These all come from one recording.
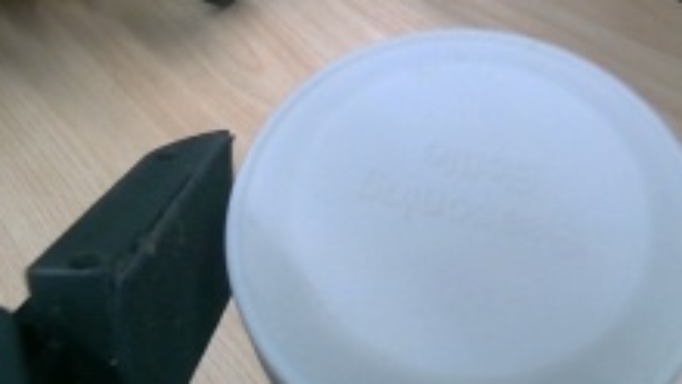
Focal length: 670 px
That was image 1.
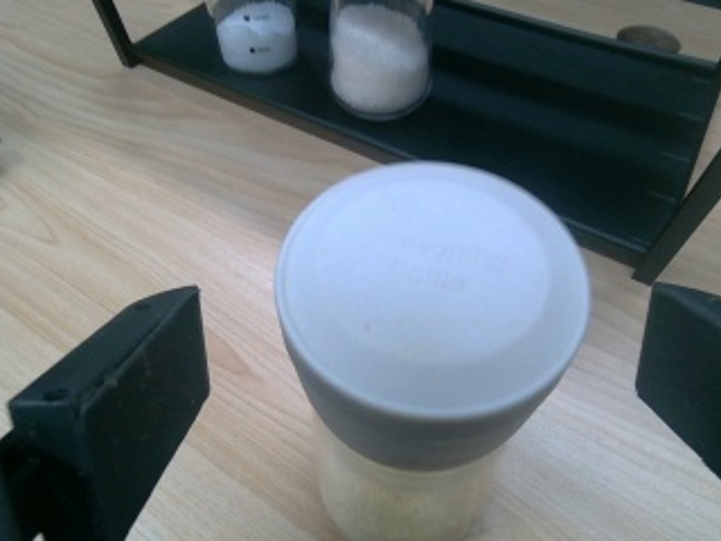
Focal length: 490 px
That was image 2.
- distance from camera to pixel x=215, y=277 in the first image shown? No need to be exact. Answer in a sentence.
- Relative to the camera, pixel x=215, y=277 in the first image shown sits at a depth of 90 mm.
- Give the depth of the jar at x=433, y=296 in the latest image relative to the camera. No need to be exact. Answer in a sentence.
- The camera's distance to the jar at x=433, y=296 in the latest image comes out to 81 mm.
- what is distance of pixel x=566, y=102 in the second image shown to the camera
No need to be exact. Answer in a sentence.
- The photo places pixel x=566, y=102 in the second image shown at a depth of 310 mm.
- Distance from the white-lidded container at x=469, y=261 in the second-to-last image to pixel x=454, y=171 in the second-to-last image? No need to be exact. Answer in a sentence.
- A string stretched from pixel x=454, y=171 in the second-to-last image to the white-lidded container at x=469, y=261 in the second-to-last image would measure 11 mm.
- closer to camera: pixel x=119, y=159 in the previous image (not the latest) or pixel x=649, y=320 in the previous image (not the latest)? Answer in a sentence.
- Of pixel x=649, y=320 in the previous image (not the latest) and pixel x=119, y=159 in the previous image (not the latest), the one nearer the lens is pixel x=649, y=320 in the previous image (not the latest).
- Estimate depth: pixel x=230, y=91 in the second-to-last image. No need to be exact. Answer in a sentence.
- Measured from the camera, pixel x=230, y=91 in the second-to-last image is 248 mm away.
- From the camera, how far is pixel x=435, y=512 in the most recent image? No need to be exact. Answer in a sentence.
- Pixel x=435, y=512 in the most recent image lies at roughly 136 mm from the camera.
